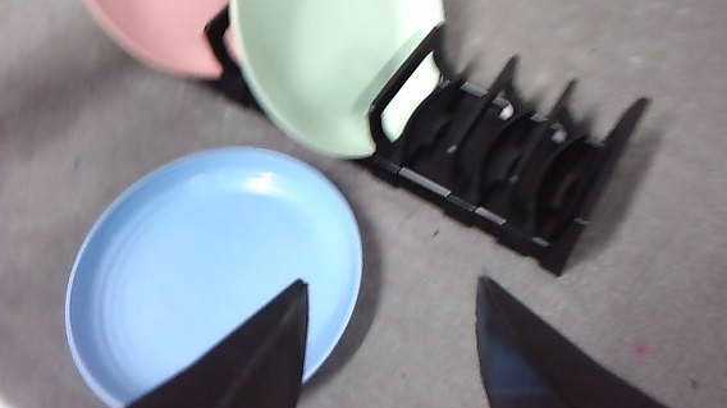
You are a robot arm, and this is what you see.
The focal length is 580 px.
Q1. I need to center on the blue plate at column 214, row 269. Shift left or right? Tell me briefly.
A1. I'd say left.

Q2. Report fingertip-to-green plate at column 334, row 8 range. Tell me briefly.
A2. I'd put it at 0.370 metres.

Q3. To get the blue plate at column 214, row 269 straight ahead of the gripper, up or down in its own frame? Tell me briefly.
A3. You'd move down.

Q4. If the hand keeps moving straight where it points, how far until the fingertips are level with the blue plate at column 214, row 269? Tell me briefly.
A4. Approx. 0.260 metres.

